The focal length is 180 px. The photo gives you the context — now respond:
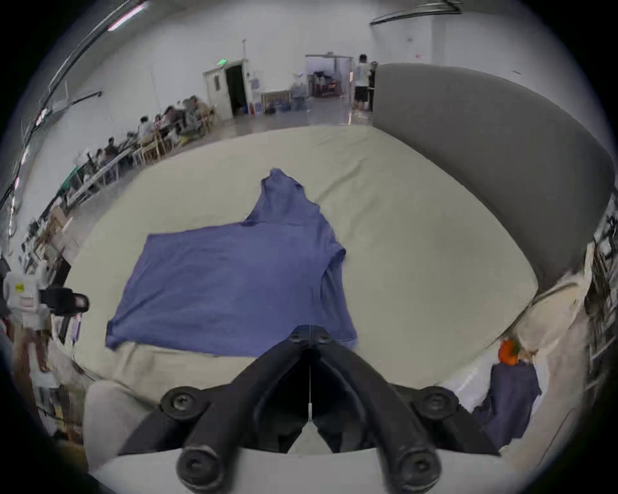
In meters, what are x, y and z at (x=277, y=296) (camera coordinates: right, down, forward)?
(-0.055, 0.087, 0.314)

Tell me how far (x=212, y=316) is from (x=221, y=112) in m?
7.46

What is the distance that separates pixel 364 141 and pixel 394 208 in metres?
0.61

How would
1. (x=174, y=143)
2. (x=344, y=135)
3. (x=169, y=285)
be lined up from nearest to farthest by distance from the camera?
(x=169, y=285) < (x=344, y=135) < (x=174, y=143)

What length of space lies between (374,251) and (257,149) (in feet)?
2.66

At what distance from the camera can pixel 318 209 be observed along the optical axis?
46.1cm

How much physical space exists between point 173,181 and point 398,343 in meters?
1.06

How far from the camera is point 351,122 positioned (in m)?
3.59

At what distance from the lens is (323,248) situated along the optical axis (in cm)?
37.2

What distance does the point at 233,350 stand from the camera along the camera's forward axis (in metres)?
0.25

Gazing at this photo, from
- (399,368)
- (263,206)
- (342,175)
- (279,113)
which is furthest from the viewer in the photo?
(279,113)

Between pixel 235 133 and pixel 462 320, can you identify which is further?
pixel 235 133

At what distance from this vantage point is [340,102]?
5.68 m

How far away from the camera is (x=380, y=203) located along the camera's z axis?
48.0 centimetres

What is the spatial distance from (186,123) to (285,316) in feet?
16.56

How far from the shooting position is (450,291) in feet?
0.96

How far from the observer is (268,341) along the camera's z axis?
0.858 ft

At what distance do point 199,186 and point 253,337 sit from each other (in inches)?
24.89

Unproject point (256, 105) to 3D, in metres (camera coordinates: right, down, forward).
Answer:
(-1.786, -4.804, 4.795)

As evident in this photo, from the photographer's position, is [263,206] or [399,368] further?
[263,206]

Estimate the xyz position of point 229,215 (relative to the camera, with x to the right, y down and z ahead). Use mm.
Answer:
(-220, -88, 476)

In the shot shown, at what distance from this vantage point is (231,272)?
35.1 centimetres
